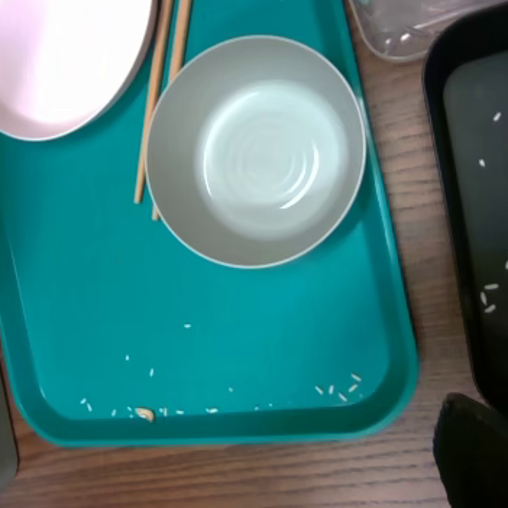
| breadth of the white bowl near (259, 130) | 0.117 m |
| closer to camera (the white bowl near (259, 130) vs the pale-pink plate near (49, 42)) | the white bowl |
